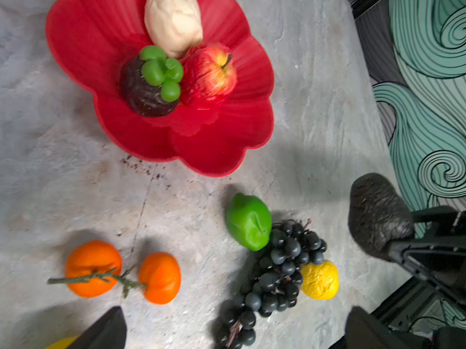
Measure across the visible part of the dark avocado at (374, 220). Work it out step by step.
Actual size ≈ 5.5 cm
Edge pixels: (352, 236), (403, 201)
Apparent size = √((403 - 352)² + (236 - 201)²) = 62 px
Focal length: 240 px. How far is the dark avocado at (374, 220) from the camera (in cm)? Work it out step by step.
Depth = focal length × actual size / apparent size = 240 × 5.5 / 62 = 21.3 cm
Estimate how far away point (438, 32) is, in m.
0.591
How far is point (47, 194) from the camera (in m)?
0.210
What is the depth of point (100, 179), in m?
0.236
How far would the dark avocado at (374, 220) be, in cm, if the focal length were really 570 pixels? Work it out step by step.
Depth = focal length × actual size / apparent size = 570 × 5.5 / 62 = 50.6 cm
